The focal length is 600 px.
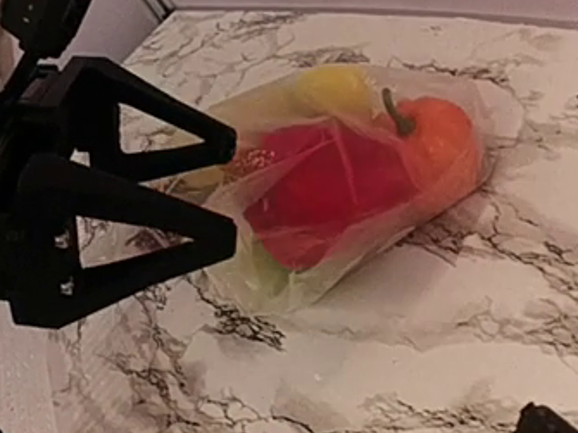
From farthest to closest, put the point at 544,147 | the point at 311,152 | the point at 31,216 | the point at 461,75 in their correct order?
the point at 461,75 > the point at 544,147 > the point at 311,152 > the point at 31,216

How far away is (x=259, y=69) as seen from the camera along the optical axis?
0.61 m

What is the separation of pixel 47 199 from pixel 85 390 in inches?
11.89

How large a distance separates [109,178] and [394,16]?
16.87 inches

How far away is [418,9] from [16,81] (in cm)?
44.5

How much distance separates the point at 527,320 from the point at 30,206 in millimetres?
256

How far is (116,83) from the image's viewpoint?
10.26 inches

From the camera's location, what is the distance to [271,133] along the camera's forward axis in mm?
307

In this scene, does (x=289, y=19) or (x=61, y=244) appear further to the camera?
(x=289, y=19)

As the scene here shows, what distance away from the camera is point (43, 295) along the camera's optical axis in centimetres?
20.4

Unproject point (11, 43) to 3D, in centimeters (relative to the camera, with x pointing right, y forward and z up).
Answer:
(-10.6, 20.3, 6.5)

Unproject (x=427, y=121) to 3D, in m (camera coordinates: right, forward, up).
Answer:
(0.085, 0.355, 0.057)

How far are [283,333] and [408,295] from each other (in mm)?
85

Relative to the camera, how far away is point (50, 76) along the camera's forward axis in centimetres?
23.9

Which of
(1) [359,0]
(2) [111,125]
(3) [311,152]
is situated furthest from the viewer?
(1) [359,0]

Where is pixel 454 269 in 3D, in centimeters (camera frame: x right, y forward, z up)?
(10.0, 35.0, -3.3)

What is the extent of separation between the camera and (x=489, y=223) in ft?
1.17

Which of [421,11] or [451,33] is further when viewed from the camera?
[421,11]

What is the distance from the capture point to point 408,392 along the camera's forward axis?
0.32 metres

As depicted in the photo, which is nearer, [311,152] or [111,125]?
[111,125]

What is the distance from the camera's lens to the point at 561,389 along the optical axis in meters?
0.27

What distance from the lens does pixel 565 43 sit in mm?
412

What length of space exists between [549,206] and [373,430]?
0.17 meters
